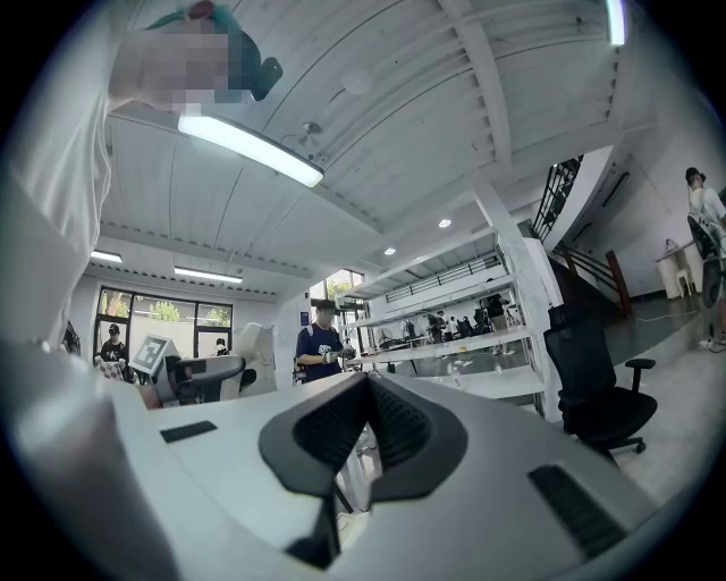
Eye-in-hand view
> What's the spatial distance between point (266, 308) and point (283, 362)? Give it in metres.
Approximately 1.597 m
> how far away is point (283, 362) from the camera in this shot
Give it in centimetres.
Approximately 427.1 cm
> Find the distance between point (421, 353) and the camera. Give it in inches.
Approximately 56.4 in
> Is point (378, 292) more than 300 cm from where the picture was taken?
No
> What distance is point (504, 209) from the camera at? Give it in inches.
Approximately 56.6 in
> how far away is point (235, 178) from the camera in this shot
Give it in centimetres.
Approximately 134.6 cm
